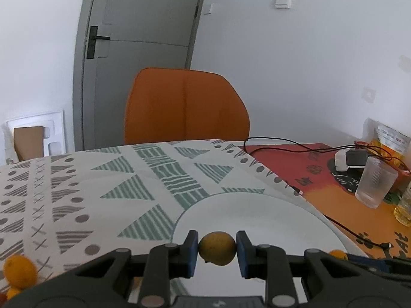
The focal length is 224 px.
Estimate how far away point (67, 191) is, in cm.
28.3
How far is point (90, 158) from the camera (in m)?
0.379
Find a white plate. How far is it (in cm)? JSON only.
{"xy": [259, 219], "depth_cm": 29.8}
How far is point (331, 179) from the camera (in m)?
0.525
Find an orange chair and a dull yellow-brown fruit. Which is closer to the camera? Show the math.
Orange chair: at (186, 105), depth ≈ 77.2 cm
Dull yellow-brown fruit: at (217, 249), depth ≈ 12.8 cm
Depths: 12.8 < 77.2
Answer: dull yellow-brown fruit
